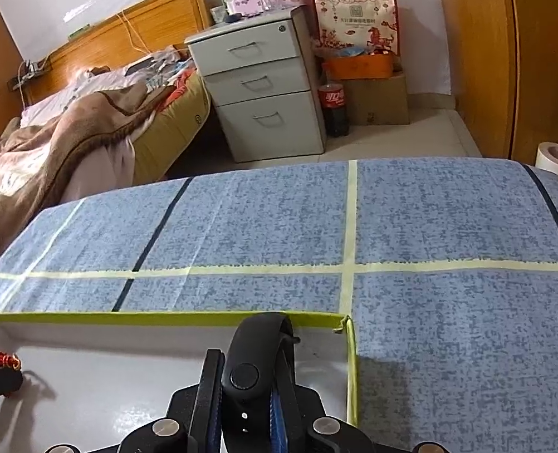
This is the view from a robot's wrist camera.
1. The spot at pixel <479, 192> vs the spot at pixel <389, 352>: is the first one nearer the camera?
No.
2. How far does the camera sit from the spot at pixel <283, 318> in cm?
11.6 cm.
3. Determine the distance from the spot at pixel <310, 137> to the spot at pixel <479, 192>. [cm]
114.1 cm.
